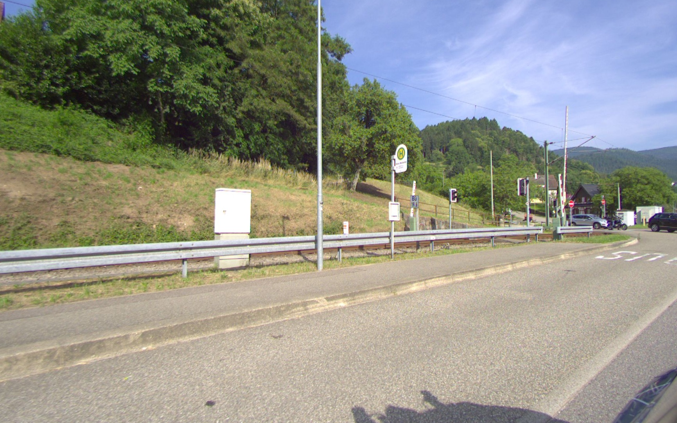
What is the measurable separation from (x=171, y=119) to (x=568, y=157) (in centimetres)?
3563

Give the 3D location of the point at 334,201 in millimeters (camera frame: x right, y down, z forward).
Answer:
(-237, -574, 23263)

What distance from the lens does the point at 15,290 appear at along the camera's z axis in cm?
603

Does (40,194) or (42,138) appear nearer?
(40,194)

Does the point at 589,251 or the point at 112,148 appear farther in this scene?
the point at 112,148

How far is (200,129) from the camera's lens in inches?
969

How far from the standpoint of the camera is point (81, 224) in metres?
14.2

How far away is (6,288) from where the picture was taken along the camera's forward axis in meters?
6.24

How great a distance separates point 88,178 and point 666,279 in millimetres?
19132

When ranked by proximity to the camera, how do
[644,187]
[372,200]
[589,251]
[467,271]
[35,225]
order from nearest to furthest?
[467,271] → [35,225] → [589,251] → [372,200] → [644,187]

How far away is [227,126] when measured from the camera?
955 inches

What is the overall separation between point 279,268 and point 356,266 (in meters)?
1.98

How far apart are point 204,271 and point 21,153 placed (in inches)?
510

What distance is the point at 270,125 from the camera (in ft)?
86.0

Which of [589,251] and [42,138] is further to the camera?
[42,138]

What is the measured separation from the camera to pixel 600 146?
97.3 feet

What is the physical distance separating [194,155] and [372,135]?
1265cm

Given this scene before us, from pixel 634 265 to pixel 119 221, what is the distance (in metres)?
17.2

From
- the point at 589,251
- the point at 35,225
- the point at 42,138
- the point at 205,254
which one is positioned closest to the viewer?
the point at 205,254

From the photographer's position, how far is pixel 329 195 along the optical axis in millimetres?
23840

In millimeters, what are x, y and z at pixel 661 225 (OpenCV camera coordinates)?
(27772, 1188, 33815)

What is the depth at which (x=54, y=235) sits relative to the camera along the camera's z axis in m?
13.4

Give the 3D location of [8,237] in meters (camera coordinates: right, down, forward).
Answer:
(-10.89, 0.81, 12.66)
